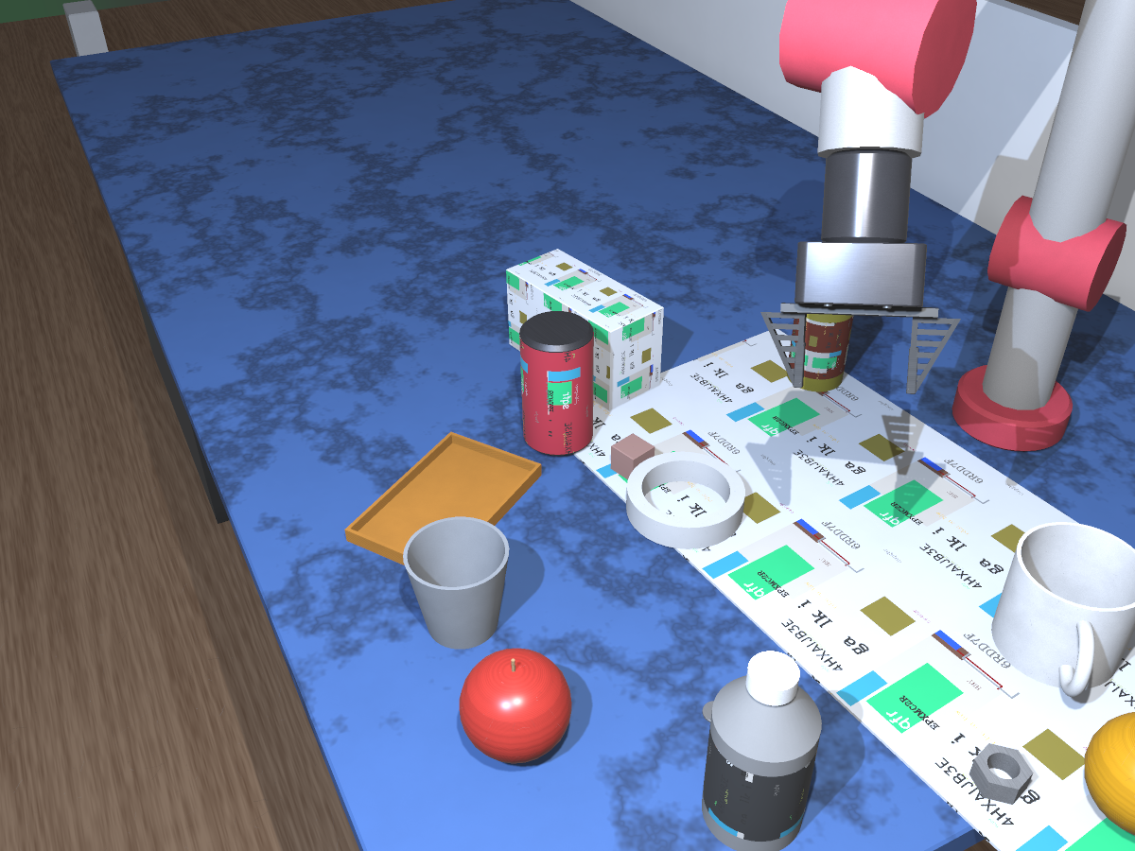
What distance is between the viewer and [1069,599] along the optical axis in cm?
85.0

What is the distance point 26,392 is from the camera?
228.7 cm

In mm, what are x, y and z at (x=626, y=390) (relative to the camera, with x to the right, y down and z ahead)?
(58, -35, 1071)

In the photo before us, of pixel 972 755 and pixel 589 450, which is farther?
pixel 589 450

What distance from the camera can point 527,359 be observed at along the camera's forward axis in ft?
3.145

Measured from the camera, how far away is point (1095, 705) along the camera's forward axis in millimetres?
778

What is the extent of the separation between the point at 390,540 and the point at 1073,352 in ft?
2.439

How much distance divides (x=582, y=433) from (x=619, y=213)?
0.513 metres

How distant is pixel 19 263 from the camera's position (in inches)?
108.05

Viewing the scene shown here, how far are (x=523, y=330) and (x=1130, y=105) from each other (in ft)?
1.687

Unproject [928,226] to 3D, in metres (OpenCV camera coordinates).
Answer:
(0.460, -0.254, 1.388)

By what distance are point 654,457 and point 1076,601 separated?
1.180 ft

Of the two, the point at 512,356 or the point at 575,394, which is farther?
the point at 512,356

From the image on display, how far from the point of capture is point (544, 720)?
71.0cm

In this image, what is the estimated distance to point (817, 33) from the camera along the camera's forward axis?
2.059 ft

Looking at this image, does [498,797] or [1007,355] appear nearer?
[498,797]

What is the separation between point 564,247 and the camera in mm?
1350
